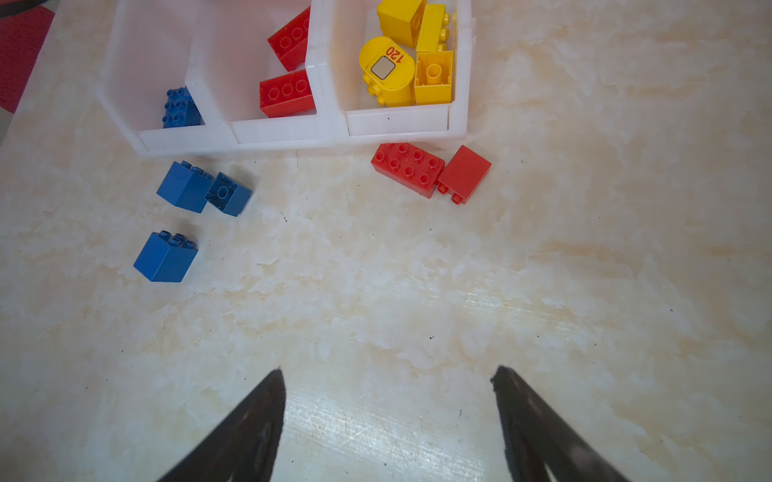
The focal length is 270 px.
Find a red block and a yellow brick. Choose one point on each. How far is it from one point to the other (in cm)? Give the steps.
Red block: pixel (403, 163), depth ≈ 25.5 cm
Yellow brick: pixel (403, 22), depth ≈ 26.3 cm
Offset across the image ≈ 13.0 cm
Depth offset = 26.3 − 25.5 = 0.8 cm
Total distance = √(offset across the image² + depth offset²) = √(13.0² + 0.8²) = 13.0 cm
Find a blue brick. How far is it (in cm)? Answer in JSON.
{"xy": [167, 255], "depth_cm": 27.6}
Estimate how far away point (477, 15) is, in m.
0.286
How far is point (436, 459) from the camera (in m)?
0.221
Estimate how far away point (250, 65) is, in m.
0.298
